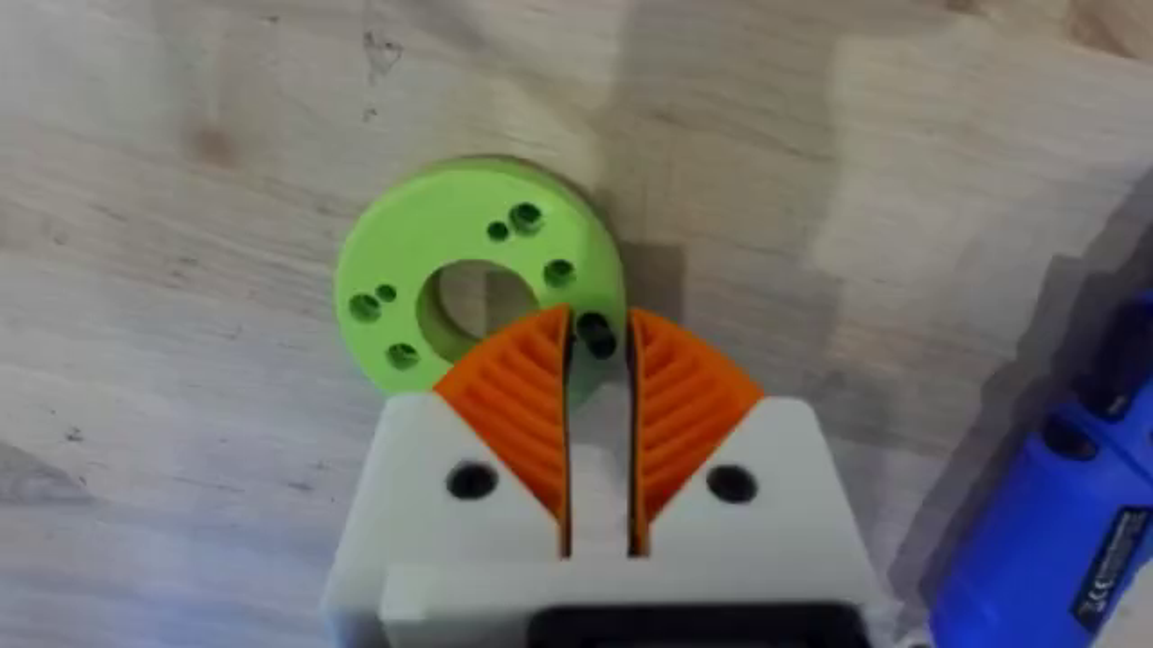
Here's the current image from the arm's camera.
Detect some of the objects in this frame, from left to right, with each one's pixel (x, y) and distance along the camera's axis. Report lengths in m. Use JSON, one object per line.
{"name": "green plastic ring", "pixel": [517, 216], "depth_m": 0.190}
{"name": "blue power tool", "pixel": [1067, 528], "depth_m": 0.203}

